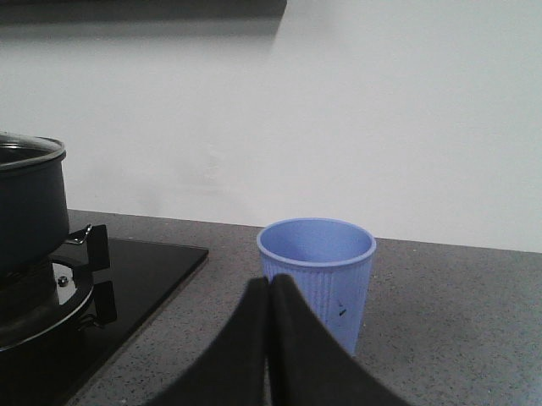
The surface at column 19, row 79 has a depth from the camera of 62.0 cm.
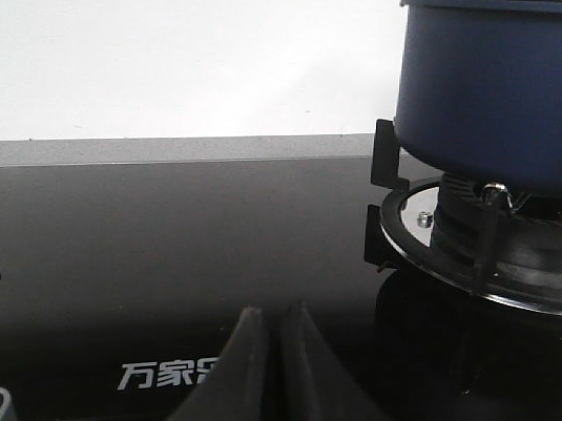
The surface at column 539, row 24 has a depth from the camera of 21.2 cm.
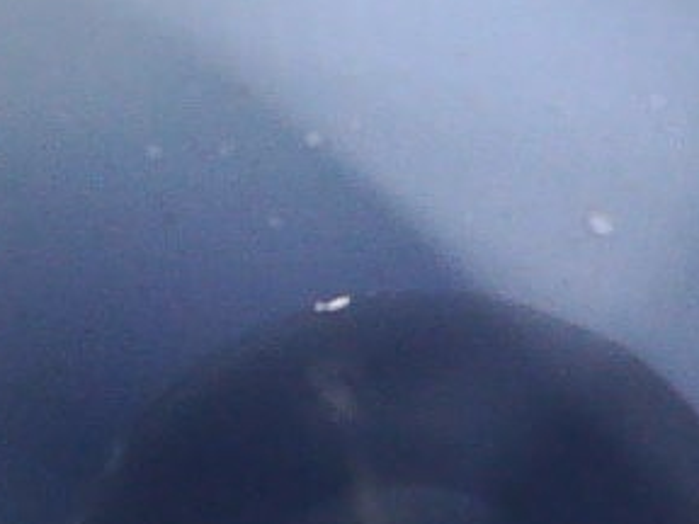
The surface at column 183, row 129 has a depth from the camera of 10.6 cm.
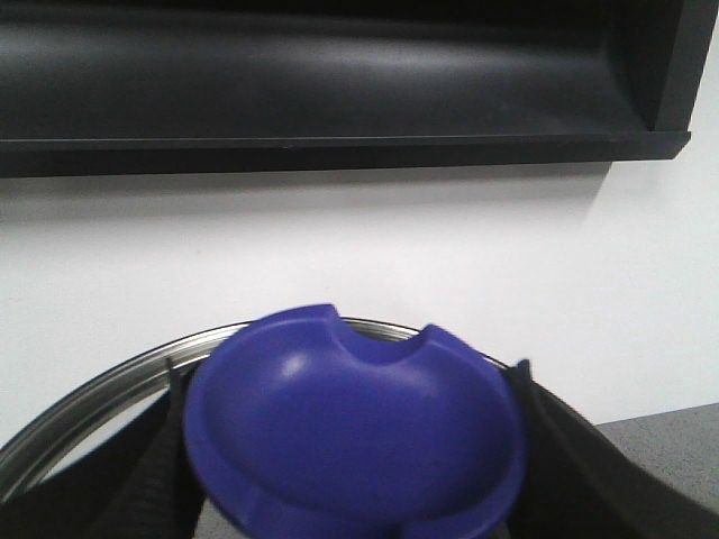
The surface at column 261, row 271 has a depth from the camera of 44.6 cm.
